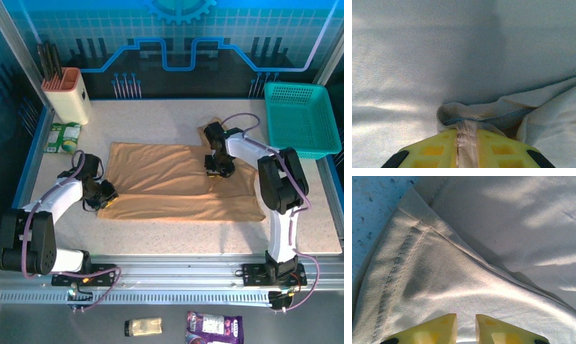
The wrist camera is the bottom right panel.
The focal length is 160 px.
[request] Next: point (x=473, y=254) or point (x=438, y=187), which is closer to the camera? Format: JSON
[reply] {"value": "point (x=438, y=187)"}
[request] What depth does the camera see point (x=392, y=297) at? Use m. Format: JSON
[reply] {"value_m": 0.101}
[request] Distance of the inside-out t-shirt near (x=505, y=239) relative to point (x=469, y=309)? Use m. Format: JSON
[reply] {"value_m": 0.061}
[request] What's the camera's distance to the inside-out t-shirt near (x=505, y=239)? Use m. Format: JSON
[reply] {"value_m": 0.113}
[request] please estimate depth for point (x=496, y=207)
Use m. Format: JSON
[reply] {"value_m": 0.102}
